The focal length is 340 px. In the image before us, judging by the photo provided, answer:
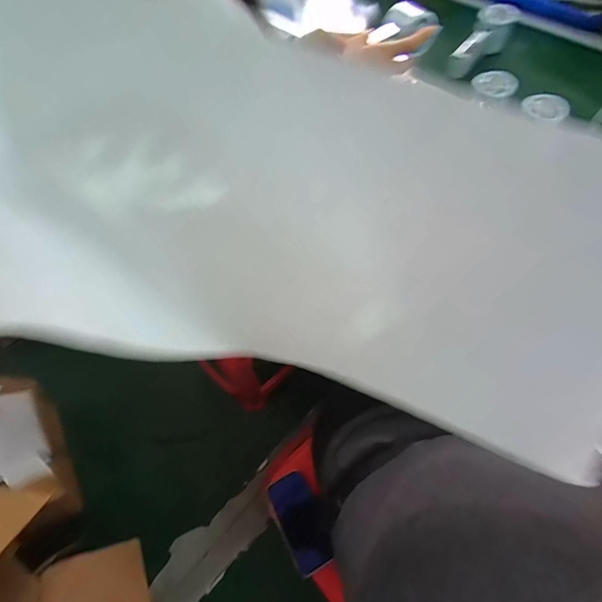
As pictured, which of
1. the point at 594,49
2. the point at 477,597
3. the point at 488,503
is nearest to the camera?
the point at 477,597

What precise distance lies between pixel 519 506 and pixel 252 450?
2.989 ft

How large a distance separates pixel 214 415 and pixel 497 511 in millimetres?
920

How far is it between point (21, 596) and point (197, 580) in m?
0.38

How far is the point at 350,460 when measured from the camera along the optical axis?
1.455 feet

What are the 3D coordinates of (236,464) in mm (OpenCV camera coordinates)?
(-192, 483, 1000)

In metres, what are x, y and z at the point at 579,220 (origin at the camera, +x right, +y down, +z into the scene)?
(0.324, -0.094, 0.394)

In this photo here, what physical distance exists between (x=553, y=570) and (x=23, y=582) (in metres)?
0.91

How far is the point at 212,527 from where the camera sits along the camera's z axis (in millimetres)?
931

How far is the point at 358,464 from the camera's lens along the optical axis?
43.1 centimetres

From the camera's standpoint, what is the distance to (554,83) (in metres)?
0.82

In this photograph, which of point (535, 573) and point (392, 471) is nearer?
point (535, 573)

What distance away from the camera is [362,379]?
250 mm

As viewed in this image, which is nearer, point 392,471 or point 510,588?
point 510,588

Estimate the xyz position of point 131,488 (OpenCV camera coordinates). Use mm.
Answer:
(-445, 493, 887)

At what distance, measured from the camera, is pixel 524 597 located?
0.558 feet

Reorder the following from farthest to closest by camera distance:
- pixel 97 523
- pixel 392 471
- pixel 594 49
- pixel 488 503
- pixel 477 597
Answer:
1. pixel 97 523
2. pixel 594 49
3. pixel 392 471
4. pixel 488 503
5. pixel 477 597

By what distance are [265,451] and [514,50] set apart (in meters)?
1.22

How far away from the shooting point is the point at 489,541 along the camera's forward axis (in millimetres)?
198

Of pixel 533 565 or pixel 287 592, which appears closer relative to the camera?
pixel 533 565

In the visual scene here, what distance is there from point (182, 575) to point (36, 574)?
0.33 m

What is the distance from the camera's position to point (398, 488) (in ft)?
1.24

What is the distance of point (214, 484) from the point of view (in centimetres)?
97.2
